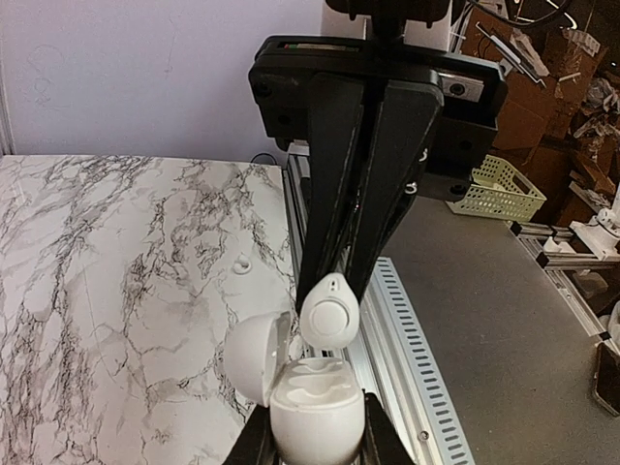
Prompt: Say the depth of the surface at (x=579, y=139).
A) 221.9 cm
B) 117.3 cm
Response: A) 221.9 cm

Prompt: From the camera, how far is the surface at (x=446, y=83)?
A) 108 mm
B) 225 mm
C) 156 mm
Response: A) 108 mm

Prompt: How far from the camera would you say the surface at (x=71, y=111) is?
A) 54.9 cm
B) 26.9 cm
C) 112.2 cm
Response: A) 54.9 cm

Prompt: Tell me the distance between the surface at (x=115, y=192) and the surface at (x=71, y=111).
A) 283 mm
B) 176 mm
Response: A) 283 mm

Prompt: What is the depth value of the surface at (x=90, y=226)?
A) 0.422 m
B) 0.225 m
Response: A) 0.422 m

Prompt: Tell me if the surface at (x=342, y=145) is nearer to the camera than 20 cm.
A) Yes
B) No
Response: A) Yes

